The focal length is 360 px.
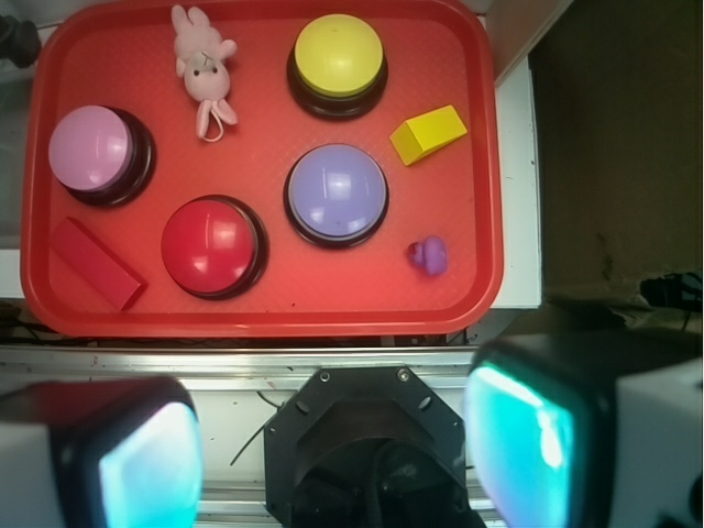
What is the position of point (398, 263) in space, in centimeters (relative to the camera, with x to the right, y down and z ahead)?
(5.4, -0.5, 30.5)

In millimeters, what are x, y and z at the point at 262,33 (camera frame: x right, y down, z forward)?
(-64, -210, 312)

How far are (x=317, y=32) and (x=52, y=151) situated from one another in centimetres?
23.1

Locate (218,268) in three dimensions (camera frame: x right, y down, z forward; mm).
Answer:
(-88, 0, 274)

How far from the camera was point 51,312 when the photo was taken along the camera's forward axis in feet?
0.921

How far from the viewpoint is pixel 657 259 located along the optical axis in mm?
249

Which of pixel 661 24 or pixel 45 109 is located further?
pixel 45 109

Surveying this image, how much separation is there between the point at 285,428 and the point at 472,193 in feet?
0.801

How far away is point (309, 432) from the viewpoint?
0.247 meters

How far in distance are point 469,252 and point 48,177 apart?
1.207 feet

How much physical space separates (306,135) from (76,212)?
0.206 metres

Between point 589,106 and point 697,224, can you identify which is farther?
point 589,106

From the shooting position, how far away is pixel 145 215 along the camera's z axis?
0.978 feet

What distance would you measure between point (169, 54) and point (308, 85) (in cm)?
13.4

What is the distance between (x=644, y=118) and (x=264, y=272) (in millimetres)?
313

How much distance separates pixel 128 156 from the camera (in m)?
0.279

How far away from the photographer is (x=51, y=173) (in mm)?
297

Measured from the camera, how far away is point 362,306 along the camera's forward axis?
302mm

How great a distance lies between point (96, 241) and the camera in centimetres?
29.1

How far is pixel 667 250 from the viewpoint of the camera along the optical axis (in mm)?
240

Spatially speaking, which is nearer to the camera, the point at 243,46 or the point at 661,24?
the point at 661,24
